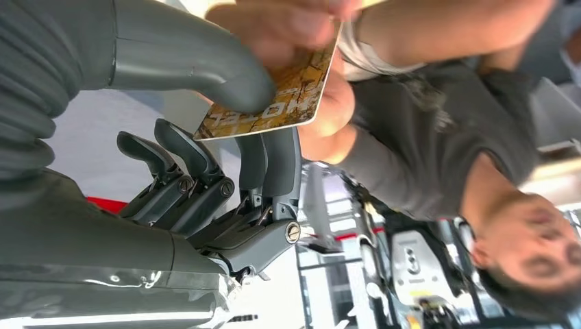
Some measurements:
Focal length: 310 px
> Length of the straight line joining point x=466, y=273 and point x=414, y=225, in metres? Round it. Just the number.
0.19
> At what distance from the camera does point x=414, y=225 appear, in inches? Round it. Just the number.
38
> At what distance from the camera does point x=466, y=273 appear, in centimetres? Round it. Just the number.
87
